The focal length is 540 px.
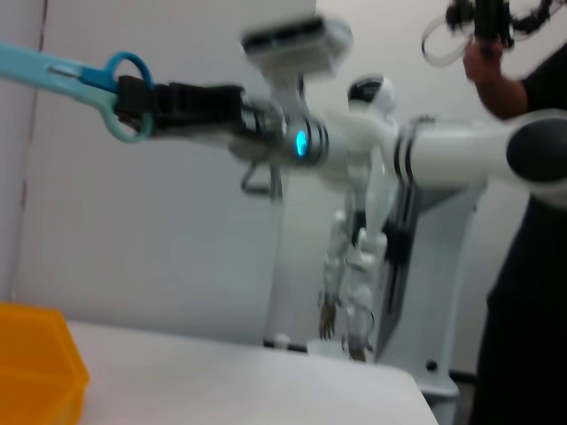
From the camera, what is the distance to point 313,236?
2.67 m

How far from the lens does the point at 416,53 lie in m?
2.70

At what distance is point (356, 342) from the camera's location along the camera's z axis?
75.22 inches

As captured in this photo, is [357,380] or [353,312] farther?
[353,312]

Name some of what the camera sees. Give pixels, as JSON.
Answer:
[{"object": "light-blue-handled scissors", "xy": [84, 75]}]

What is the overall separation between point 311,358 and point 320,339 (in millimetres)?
1825

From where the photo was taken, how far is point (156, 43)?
81.0 cm

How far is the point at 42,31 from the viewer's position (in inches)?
32.06

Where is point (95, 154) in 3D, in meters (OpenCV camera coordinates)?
(-0.280, -0.093, 0.835)

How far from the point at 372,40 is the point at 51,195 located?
2.21 meters

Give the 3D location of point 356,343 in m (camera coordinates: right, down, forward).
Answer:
(0.279, 0.455, 1.911)

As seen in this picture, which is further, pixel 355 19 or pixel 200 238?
pixel 355 19

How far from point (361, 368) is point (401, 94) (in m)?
2.15

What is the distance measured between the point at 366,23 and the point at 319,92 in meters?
0.42

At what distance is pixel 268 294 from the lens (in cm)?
84.1

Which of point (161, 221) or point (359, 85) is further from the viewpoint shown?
point (359, 85)

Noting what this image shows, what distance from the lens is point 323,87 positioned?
2689 mm

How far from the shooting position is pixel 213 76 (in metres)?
0.81
